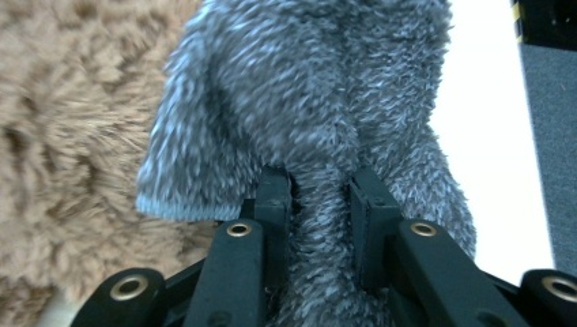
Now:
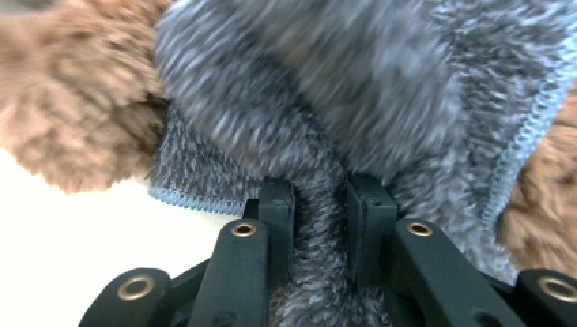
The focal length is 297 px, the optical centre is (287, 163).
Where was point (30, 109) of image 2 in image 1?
out of view
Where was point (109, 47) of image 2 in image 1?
out of view
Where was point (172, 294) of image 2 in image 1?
on the gripper
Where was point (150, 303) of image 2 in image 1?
on the gripper
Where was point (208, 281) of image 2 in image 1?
on the gripper
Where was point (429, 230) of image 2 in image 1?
on the gripper
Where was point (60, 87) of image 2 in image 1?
out of view
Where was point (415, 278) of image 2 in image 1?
on the gripper
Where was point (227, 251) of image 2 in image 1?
on the gripper
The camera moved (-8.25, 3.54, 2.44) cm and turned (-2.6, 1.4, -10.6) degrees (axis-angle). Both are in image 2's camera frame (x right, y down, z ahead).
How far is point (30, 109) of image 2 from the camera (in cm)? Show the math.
Same point in image 1: out of view, so can't triangulate
Depth by eye ≈ 8.8 cm
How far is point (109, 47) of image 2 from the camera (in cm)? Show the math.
Same point in image 1: out of view, so can't triangulate
Depth by eye ≈ 9.2 cm
